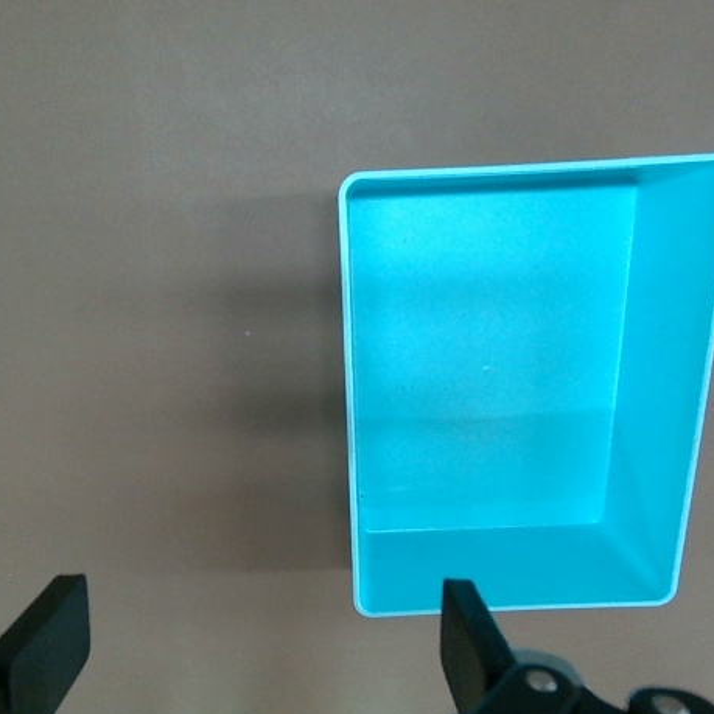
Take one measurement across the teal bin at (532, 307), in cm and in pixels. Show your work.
Real span: about 25.7 cm
Edges: (347, 392), (708, 378)
Span in pixels = sqrt((708 - 347)^2 + (392 - 378)^2) = 361 px
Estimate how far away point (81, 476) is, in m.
0.533
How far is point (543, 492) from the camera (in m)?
0.531
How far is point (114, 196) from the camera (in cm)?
46.0
